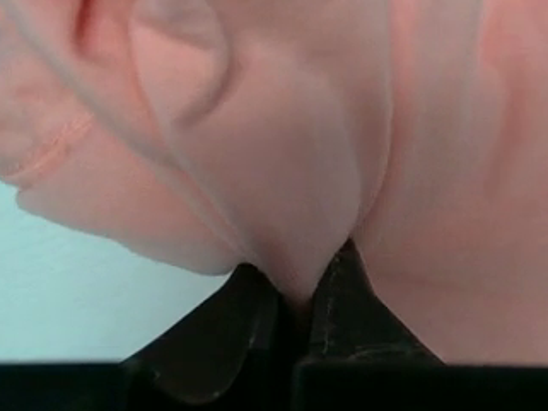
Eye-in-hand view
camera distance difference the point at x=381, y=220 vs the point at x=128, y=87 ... 2.8 cm
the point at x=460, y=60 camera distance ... 15.6 cm
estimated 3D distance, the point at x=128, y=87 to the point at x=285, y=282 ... 4.7 cm
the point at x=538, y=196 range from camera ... 16.4 cm
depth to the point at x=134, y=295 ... 24.6 cm
